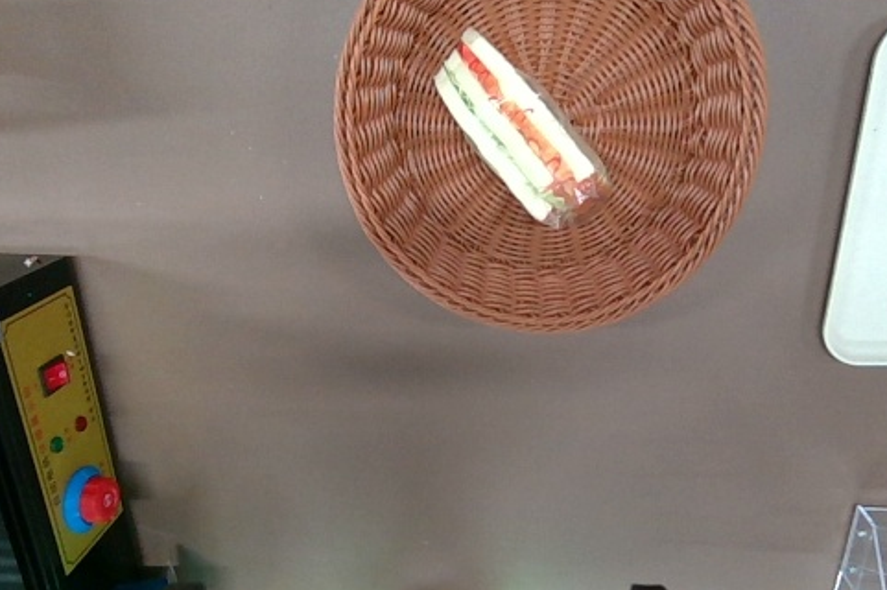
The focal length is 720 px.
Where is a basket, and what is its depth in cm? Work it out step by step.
Pixel: (616, 10)
Edges: (336, 122), (764, 122)
Span in the image = 764 - 336 = 428 px
Physical span ≈ 28.9 cm
Depth = focal length · physical span / span in the image = 720 · 28.9 / 428 = 48.6 cm
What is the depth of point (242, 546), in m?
0.73
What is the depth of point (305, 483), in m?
0.69
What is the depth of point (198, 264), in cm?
60.6
